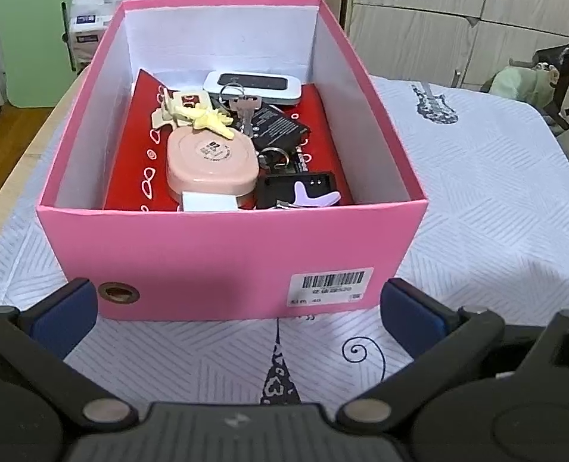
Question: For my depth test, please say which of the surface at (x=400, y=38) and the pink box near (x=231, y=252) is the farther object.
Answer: The surface at (x=400, y=38).

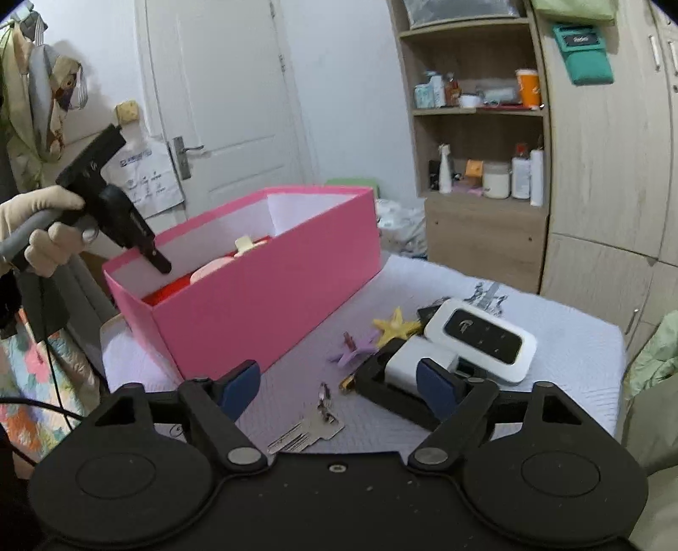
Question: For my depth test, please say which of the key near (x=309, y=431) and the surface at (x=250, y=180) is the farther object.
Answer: The surface at (x=250, y=180).

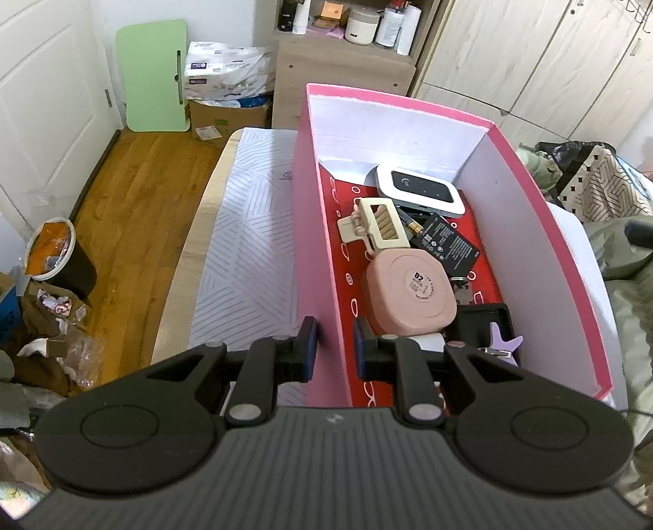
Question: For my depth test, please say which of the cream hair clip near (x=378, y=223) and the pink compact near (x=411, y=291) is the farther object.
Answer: The cream hair clip.

